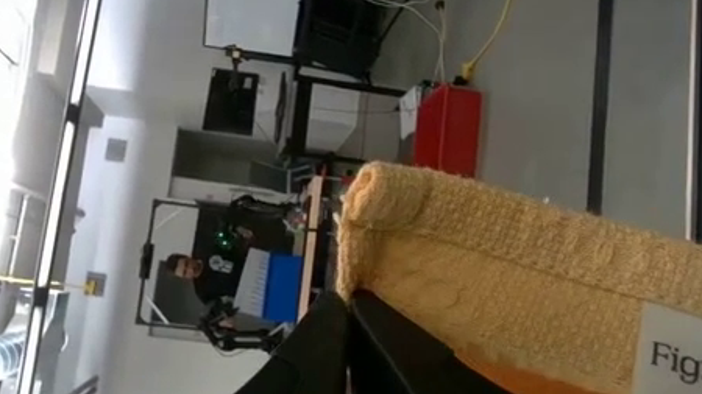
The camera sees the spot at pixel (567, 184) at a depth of 2.07 m.
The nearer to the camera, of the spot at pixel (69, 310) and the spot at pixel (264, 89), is the spot at pixel (264, 89).
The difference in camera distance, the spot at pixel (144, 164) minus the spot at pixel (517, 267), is 4.18 m.
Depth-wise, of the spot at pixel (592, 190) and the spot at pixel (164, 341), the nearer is the spot at pixel (592, 190).
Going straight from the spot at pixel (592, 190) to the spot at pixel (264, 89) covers 2.34 m.
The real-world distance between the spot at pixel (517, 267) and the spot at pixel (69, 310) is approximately 4.82 m.
